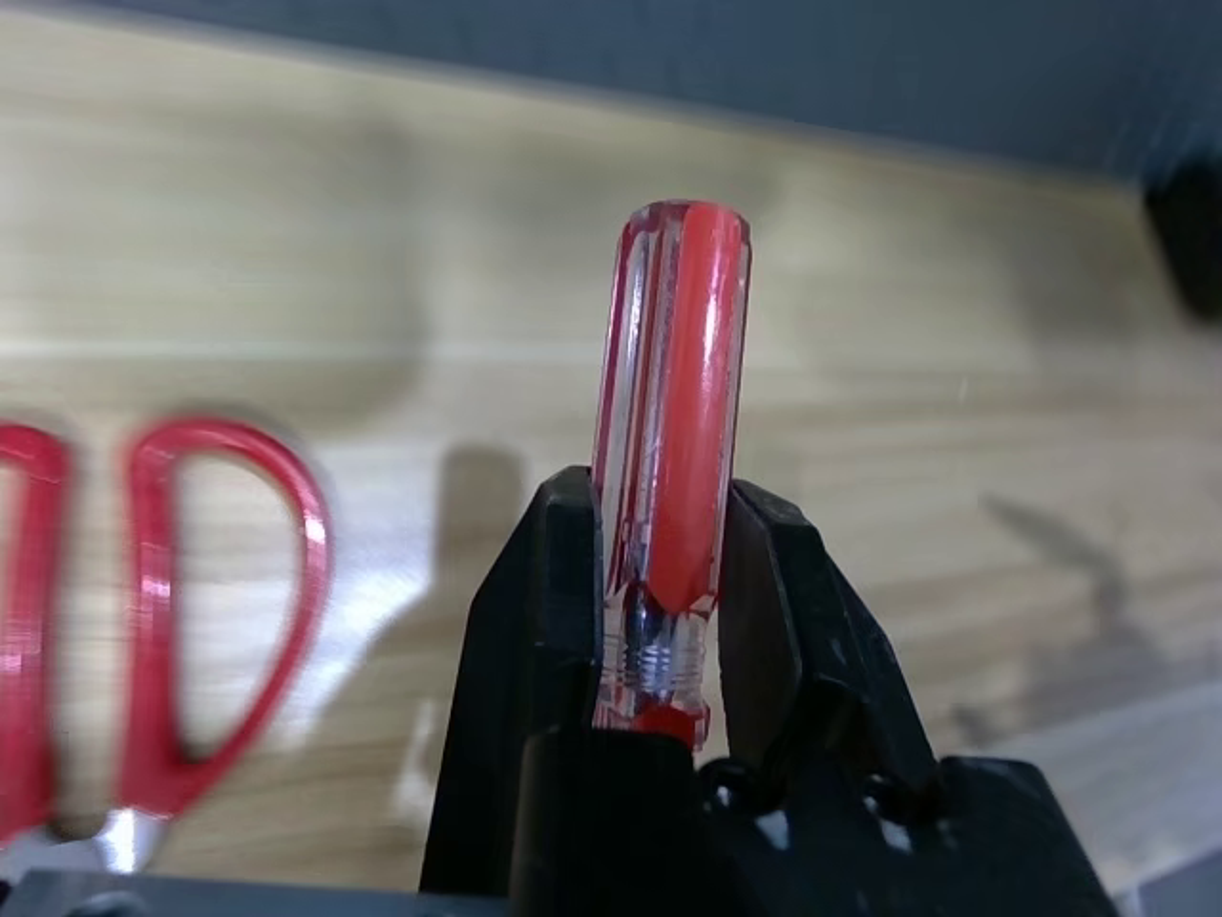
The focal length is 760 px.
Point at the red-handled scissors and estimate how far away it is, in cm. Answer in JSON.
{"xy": [163, 778], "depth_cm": 16.4}
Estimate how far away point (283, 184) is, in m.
0.223
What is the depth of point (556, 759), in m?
0.063
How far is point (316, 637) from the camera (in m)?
0.186
